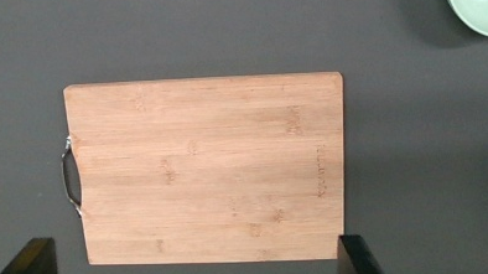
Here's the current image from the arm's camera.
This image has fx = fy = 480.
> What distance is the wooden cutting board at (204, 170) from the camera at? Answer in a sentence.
The wooden cutting board at (204, 170) sits 23.3in from the camera.
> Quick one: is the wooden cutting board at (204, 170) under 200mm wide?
No
